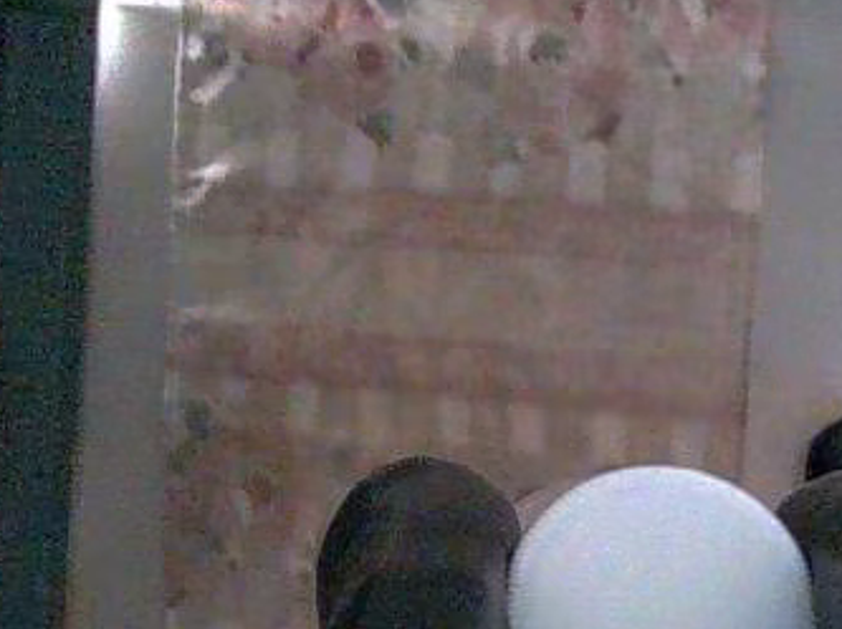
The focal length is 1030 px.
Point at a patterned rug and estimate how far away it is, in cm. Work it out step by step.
Position in the image: (471, 193)
Endpoints: (167, 407), (743, 429)
Apparent size = √((743 - 167)² + (429 - 407)²) = 576 px
Real size ≈ 39.3 cm
Depth = focal length × real size / apparent size = 1030 × 39.3 / 576 = 70.3 cm
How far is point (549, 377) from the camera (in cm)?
66.7
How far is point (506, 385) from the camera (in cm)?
67.3
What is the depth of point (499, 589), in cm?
8.1
